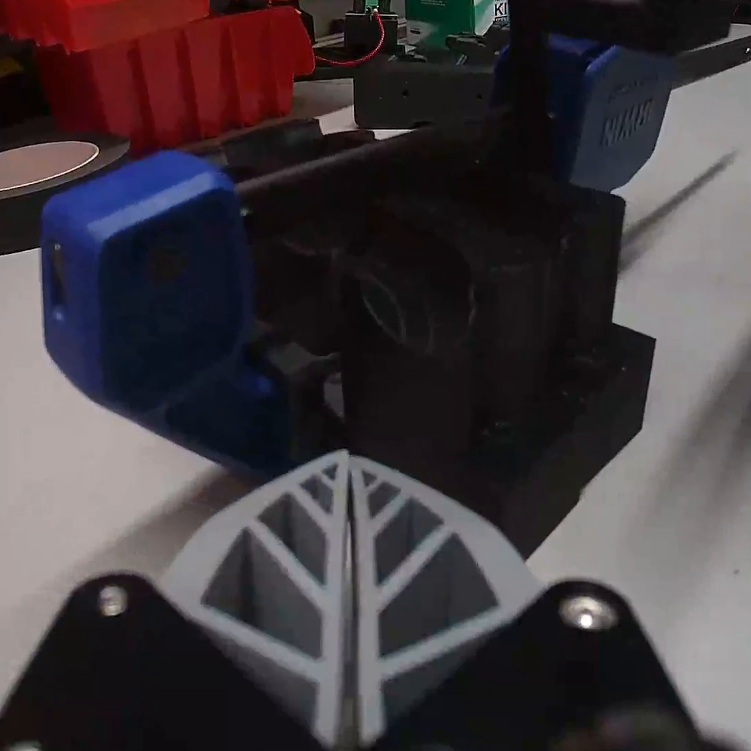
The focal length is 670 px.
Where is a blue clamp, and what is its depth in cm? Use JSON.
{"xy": [147, 285], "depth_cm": 10.5}
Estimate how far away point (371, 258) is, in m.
0.13
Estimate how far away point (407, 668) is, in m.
0.07
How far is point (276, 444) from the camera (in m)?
0.14
